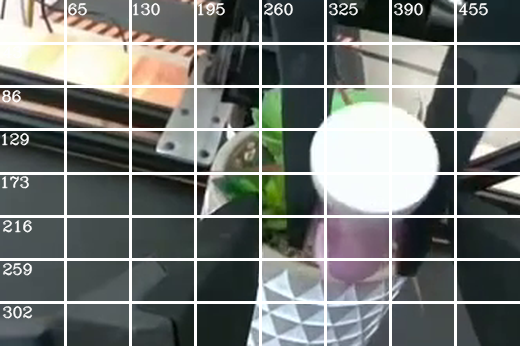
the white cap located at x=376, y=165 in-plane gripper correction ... 0.3 cm to the right / 1.4 cm up.
